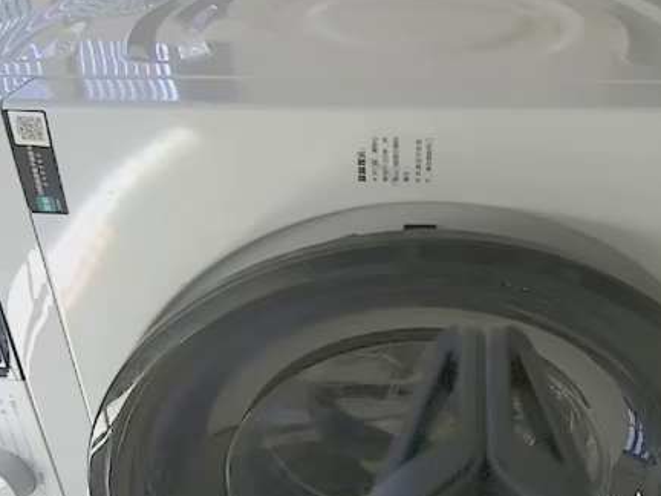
<question>At what distance from the camera does the spot at x=121, y=429 appear? Round it.</question>
<answer>approx. 53 cm</answer>
<question>From this vantage point, how far off is the spot at x=117, y=28? Round it.</question>
<answer>approx. 58 cm</answer>
<question>Identify whichever of the spot at x=107, y=5 and the spot at x=371, y=181 lies farther from the camera.</question>
<answer>the spot at x=107, y=5</answer>
<question>whats closer to the camera the spot at x=121, y=126 or the spot at x=130, y=493</question>
<answer>the spot at x=121, y=126</answer>
